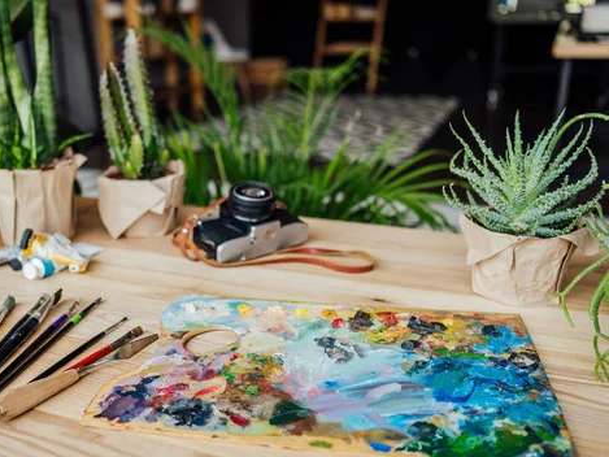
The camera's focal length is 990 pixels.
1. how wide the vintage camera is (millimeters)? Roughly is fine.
Around 112 millimeters across.
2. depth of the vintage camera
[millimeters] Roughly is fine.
Maybe 1046 millimeters.
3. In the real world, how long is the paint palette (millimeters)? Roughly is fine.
Around 373 millimeters long.
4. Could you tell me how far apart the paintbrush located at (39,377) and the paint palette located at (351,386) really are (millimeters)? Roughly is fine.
approx 260 millimeters
